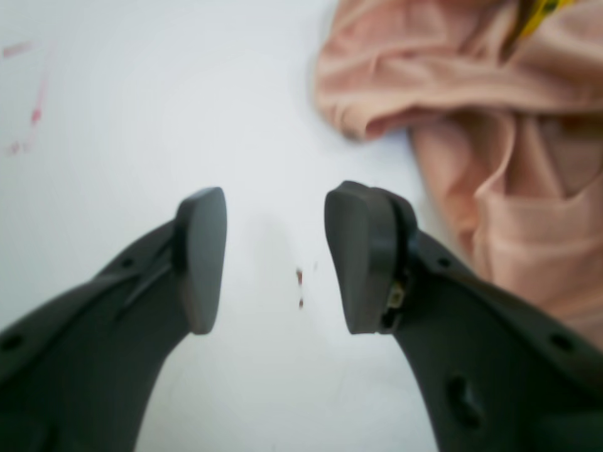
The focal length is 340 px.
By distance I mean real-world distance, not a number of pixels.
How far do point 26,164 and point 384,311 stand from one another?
0.338 m

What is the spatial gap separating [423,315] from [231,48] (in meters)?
0.277

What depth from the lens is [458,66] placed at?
219 millimetres

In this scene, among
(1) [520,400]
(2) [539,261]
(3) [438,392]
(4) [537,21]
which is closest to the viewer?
(1) [520,400]

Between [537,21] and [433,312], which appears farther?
[537,21]

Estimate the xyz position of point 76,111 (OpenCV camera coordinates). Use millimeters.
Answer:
(-201, -103, 299)

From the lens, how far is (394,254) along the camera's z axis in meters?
0.081

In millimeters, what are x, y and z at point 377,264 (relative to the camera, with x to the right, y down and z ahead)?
(18, 9, 82)

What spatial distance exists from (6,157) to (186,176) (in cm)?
19.2

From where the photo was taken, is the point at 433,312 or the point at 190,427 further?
the point at 190,427

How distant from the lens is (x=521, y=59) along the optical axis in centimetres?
19.8

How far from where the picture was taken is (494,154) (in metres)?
0.184

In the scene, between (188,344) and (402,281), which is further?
(188,344)

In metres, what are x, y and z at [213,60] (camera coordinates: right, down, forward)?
(-0.073, -0.138, 0.283)

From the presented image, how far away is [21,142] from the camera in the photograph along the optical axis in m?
0.300

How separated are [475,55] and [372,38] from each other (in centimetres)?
7.1

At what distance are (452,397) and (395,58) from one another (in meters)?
0.230

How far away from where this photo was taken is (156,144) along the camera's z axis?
264 mm

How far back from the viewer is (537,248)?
15.5 centimetres

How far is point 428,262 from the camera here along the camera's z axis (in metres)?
0.081

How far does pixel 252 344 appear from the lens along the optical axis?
0.625 ft

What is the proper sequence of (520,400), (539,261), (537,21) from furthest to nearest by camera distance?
(537,21) → (539,261) → (520,400)

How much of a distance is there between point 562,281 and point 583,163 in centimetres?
6.2
